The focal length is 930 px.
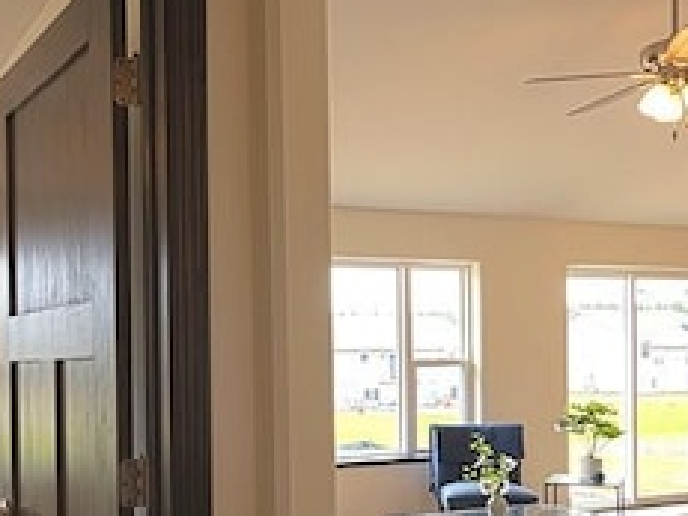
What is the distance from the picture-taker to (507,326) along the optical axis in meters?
8.10

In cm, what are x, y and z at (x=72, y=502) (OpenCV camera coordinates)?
(-61, 55, 199)

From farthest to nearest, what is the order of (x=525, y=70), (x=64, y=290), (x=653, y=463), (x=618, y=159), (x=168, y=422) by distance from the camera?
(x=653, y=463)
(x=618, y=159)
(x=525, y=70)
(x=64, y=290)
(x=168, y=422)

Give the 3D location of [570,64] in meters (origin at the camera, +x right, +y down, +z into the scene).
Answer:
(1.23, -1.06, 5.72)

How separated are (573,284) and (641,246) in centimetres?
77

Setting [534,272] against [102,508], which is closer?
[102,508]

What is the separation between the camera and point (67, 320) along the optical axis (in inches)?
79.7

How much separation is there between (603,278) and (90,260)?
760cm

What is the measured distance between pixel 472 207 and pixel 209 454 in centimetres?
629

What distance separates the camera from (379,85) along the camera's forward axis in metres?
5.56

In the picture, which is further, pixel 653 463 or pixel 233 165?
pixel 653 463

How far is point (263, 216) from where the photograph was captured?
69.0 inches

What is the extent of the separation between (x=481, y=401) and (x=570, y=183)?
6.02 feet

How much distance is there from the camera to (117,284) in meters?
1.79

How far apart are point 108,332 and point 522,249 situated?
6.74 m

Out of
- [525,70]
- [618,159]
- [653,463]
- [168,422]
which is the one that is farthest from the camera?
[653,463]

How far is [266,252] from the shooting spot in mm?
1736

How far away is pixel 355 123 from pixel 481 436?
97.7 inches

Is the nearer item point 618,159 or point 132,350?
point 132,350

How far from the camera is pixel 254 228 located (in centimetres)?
177

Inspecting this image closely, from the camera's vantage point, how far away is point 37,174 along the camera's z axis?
228 cm

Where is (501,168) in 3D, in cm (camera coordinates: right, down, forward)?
(108, -61, 710)

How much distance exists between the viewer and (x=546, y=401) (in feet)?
27.0
